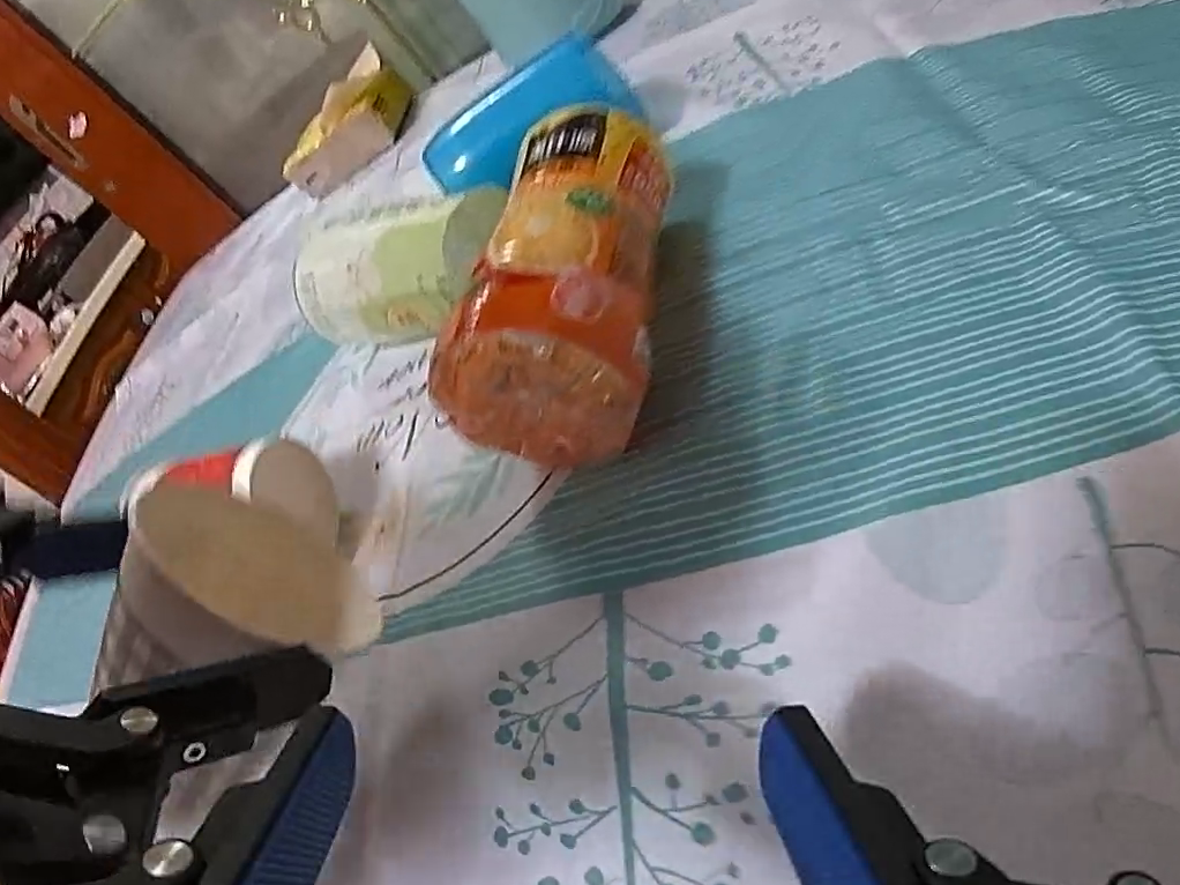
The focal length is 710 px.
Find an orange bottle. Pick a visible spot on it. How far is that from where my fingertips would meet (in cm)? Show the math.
Where the fingertips would meet: pixel (562, 724), depth ≈ 12.9 cm
Orange bottle: pixel (544, 350), depth ≈ 17.9 cm
Forward = object depth - fingertip depth = 17.9 - 12.9 = 5.0 cm
Right of the fingertips ≈ -0.4 cm
Down from the fingertips ≈ -8.3 cm
Distance = √(forward² + right² + down²) = √(5.0² + (-0.4)² + (-8.3)²) = 9.7 cm
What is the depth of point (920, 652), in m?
0.139
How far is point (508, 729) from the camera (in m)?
0.188
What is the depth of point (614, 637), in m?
0.185
